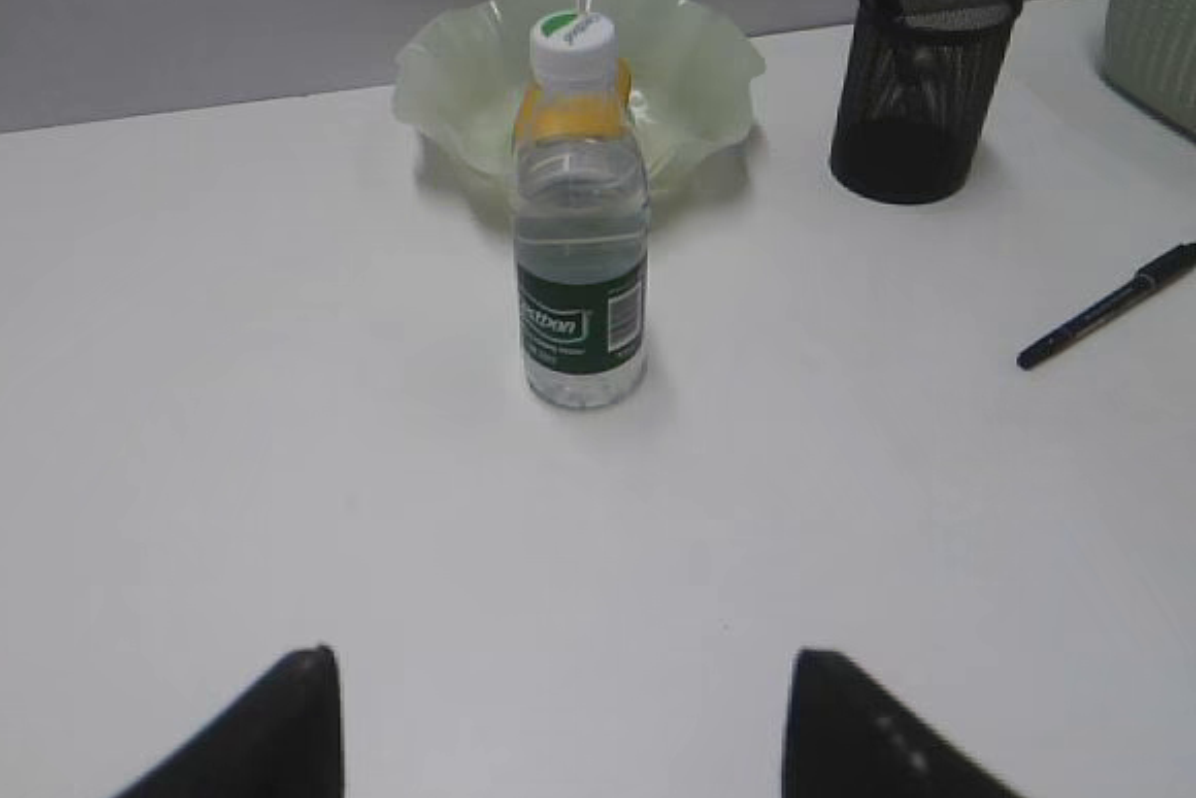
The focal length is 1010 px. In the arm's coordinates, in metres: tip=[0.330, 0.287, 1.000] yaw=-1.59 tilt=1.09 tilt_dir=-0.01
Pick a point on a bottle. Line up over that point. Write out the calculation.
Bottle: pixel (584, 213)
Going straight down, the gripper lands: below the image
Error right in the image ≈ 0.012 m
Error up in the image ≈ 0.281 m
Image right, in the arm's axes = (cos(yaw), sin(yaw)) = (cos(-1.59), sin(-1.59)) = (-0.019, -1.000)
Image up, in the arm's axes = (-sin(yaw), cos(yaw)) = (1.000, -0.019)
Move = error right * image right + error up * image up = 0.012 * (-0.019, -1.000) + 0.281 * (1.000, -0.019) = (0.281, -0.017) m
Target = tip + move = (0.330, 0.287) + (0.281, -0.017) = (0.611, 0.270) m
Distance to move = sqrt(0.281^2 + (-0.017)^2) = 0.282 m
Lined up before moving (within 0.02 m)? 0.282 >= 0.02, so no
